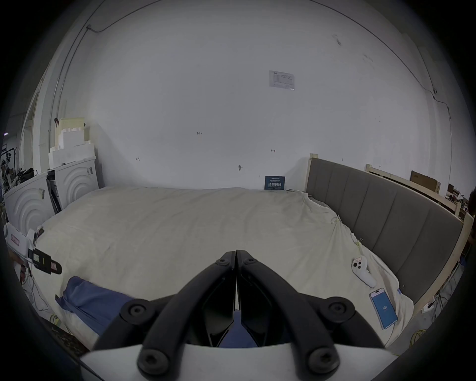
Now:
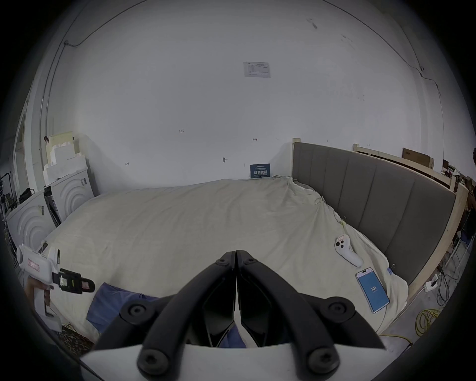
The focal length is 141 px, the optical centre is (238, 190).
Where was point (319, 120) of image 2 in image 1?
[336, 137]
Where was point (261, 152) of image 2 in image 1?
[277, 164]
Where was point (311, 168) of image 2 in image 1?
[329, 186]
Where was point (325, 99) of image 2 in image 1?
[344, 117]
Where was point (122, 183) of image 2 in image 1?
[130, 178]
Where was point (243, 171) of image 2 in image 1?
[257, 181]
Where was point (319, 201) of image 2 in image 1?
[335, 220]
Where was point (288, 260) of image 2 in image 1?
[309, 279]
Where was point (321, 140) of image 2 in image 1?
[336, 158]
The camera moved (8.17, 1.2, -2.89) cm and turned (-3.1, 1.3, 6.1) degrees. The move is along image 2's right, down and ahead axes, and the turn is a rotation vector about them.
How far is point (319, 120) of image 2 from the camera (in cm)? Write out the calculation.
Same point in image 1: (336, 137)
Lens distortion: too large to triangulate
Estimated depth ≈ 107.5 cm
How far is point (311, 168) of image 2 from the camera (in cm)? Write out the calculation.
Same point in image 1: (329, 186)
Lens distortion: too large to triangulate
Estimated depth ≈ 79.7 cm
